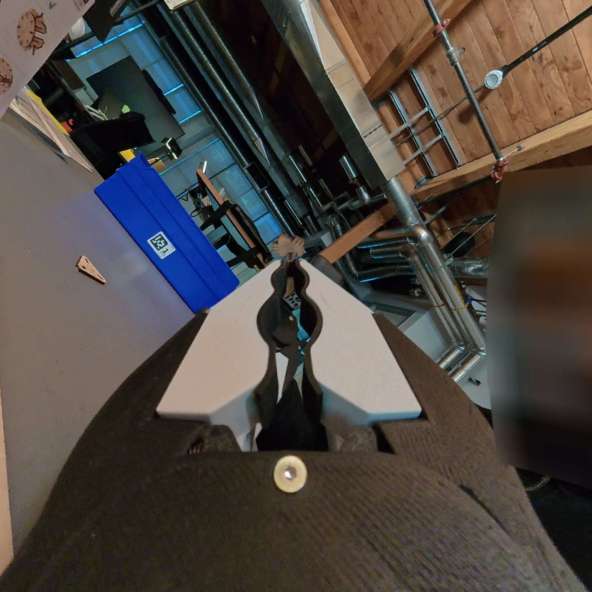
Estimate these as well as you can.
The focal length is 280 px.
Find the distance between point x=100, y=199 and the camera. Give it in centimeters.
45.4 centimeters
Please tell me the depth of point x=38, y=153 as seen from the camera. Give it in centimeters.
32.5 centimeters
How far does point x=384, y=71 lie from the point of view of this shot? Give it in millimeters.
2463 millimeters
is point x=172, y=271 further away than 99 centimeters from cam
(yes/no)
no
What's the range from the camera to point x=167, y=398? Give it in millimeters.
68 millimeters
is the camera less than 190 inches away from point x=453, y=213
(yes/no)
yes
